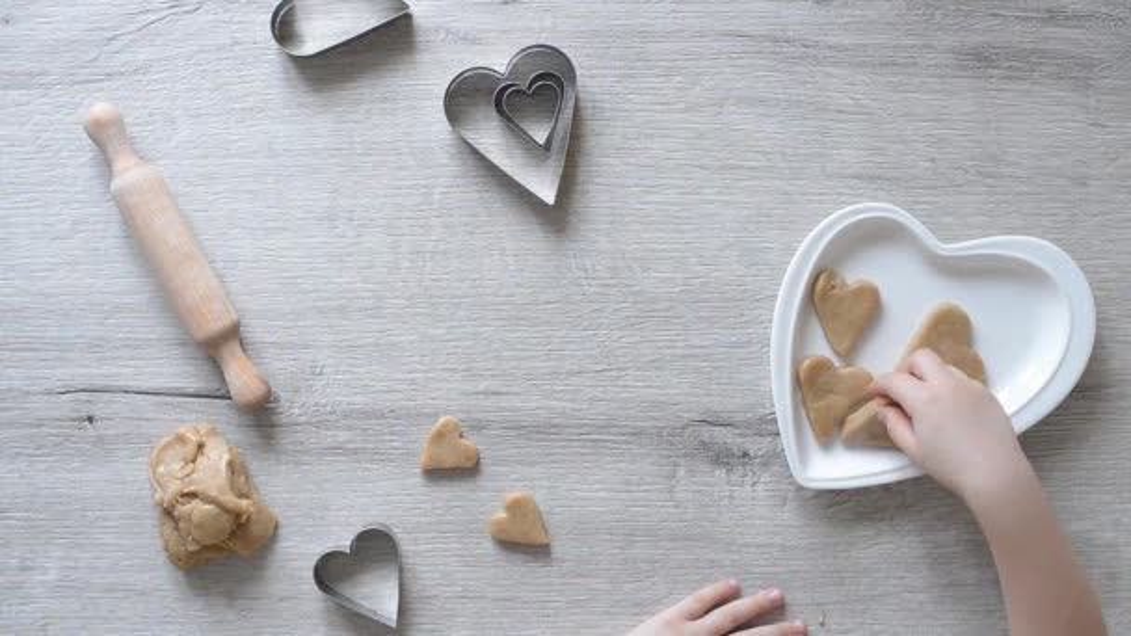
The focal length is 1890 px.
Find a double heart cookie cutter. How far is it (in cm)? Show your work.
Location: (512, 131)
Opposite edges: (503, 71), (551, 203)
Apparent span = √((551 − 503)² + (203 − 71)²) = 140 px
True span ≈ 9.3 cm
Distance from the camera = focal length × true span ÷ apparent span = 1890 × 9.3 ÷ 140 = 125.5 cm
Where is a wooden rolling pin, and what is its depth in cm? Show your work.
Location: (175, 257)
Opposite edges: (93, 108), (257, 406)
Apparent span = √((257 − 93)² + (406 − 108)²) = 340 px
True span ≈ 22.0 cm
Distance from the camera = focal length × true span ÷ apparent span = 1890 × 22.0 ÷ 340 = 122.3 cm
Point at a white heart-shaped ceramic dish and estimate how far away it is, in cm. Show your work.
Location: (912, 281)
Opposite edges: (771, 359), (1091, 289)
Apparent span = √((1091 − 771)² + (359 − 289)²) = 328 px
True span ≈ 21.4 cm
Distance from the camera = focal length × true span ÷ apparent span = 1890 × 21.4 ÷ 328 = 123.3 cm
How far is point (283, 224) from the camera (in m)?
1.251
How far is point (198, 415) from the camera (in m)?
1.246
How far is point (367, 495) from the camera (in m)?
1.245
